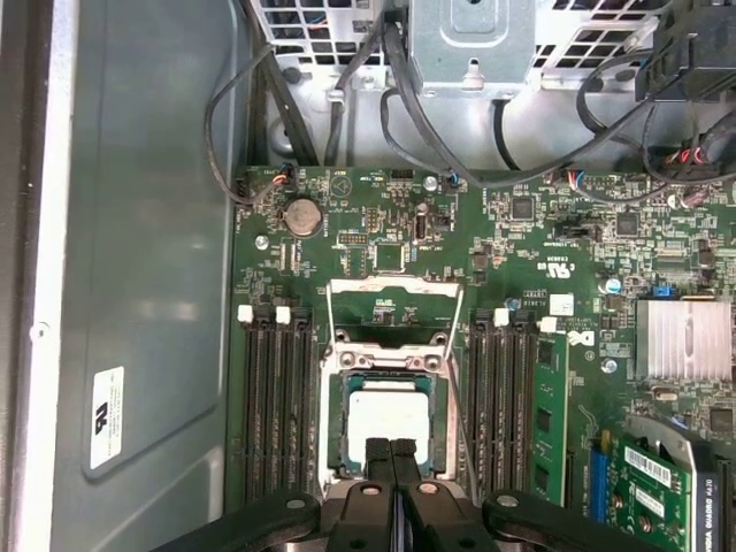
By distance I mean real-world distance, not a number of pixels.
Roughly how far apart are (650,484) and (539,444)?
0.166 feet

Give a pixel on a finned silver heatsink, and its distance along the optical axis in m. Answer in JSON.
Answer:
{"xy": [687, 338], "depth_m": 0.240}

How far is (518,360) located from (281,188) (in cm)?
16.3

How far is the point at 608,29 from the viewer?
0.736 feet

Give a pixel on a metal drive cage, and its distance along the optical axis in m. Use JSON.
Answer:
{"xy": [472, 39], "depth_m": 0.176}

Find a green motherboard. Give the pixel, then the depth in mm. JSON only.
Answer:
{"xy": [380, 219], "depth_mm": 258}

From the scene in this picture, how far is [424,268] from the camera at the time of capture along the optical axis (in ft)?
0.839

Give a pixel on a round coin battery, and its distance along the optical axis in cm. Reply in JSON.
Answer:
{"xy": [300, 215], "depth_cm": 25.4}

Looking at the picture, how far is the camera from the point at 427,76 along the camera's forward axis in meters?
0.177

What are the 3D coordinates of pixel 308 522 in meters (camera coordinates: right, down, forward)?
(-0.013, 0.054, 0.101)

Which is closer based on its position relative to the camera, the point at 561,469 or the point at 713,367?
the point at 561,469

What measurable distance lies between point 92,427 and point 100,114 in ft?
0.319

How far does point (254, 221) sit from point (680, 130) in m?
0.248

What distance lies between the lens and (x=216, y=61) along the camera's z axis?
0.234m

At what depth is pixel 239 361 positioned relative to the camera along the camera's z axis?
257 millimetres

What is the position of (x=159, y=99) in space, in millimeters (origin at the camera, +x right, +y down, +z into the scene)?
(-80, -71, 176)

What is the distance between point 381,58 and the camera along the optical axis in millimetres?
259

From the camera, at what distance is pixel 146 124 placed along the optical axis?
0.551ft

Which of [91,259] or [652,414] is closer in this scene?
[91,259]

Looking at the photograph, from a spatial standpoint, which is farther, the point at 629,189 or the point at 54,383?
the point at 629,189

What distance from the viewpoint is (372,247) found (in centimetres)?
25.7
